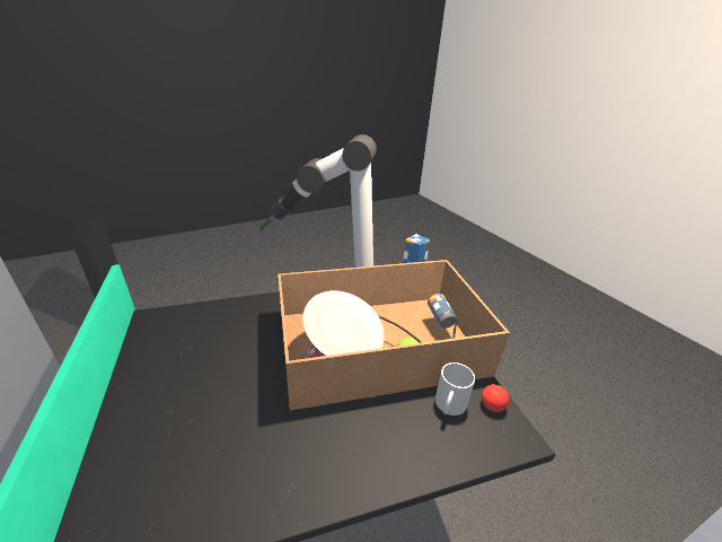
Question: Please compare the jar located at (441, 311) and the mug located at (451, 392) and say which is nearer to the camera.
Answer: the mug

Question: Need the farther of the plate located at (342, 323) and pixel (392, 277) from the camera.
Answer: pixel (392, 277)

Question: How far back from the lens is pixel (297, 350)?
Answer: 1127 millimeters

Question: Is pixel (411, 374) more distant from the camera than 500 millimeters? Yes or no?
Answer: yes

Question: Let me check the distance from pixel (392, 277) to the mug located at (451, 392).
Answer: 491 millimeters

Question: The plate located at (342, 323) from the jar located at (441, 311), distance?
Answer: 325 millimeters

Question: Work out how far pixel (376, 331) is from the camera's viewpoint.
Answer: 1115 millimeters

